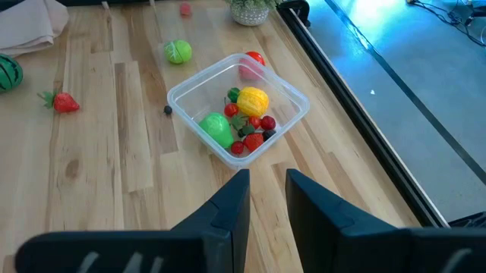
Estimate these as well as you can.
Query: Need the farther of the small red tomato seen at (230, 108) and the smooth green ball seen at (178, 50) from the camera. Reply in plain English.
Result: Of the small red tomato seen at (230, 108) and the smooth green ball seen at (178, 50), the one farther from the camera is the smooth green ball.
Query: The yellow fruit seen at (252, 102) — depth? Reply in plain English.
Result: The depth of the yellow fruit seen at (252, 102) is 41.2 centimetres.
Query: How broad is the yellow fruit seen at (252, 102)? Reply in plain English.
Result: The yellow fruit seen at (252, 102) has a width of 5.3 centimetres.
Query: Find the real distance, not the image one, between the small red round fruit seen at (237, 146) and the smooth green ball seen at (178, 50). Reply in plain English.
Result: Taking depth into account, the small red round fruit seen at (237, 146) and the smooth green ball seen at (178, 50) are 24.2 centimetres apart.
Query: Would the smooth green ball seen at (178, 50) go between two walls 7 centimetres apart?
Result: yes
